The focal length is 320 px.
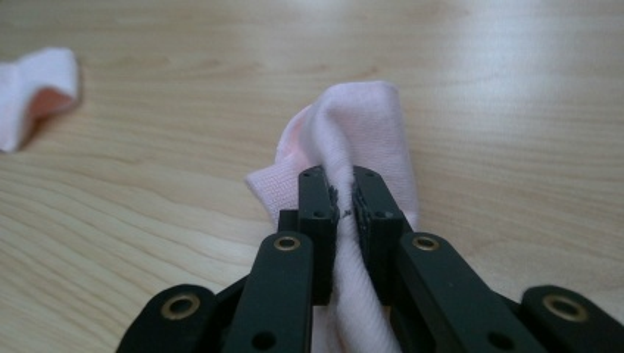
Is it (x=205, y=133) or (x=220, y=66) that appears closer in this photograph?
(x=205, y=133)

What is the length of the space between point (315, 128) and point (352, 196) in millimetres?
39

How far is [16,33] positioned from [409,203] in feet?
1.576

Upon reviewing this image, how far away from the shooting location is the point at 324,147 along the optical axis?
114 millimetres

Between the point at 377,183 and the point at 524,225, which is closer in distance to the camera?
the point at 377,183

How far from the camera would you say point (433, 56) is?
0.622 ft

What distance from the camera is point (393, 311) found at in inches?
2.99

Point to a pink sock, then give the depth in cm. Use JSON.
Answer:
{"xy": [353, 133], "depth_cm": 12.5}

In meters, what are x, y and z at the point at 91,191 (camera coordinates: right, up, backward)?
(-0.127, -0.009, -0.184)

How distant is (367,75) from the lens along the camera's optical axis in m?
0.192

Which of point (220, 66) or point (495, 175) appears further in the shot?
point (220, 66)

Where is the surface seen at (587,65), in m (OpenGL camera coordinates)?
(0.140, 0.056, -0.161)

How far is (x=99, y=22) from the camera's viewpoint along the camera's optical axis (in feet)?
1.095

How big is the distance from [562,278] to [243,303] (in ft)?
0.369

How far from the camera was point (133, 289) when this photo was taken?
0.464 feet

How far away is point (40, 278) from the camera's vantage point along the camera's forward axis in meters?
0.155

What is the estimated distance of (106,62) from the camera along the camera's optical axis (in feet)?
0.906

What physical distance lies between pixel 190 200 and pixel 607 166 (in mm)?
185
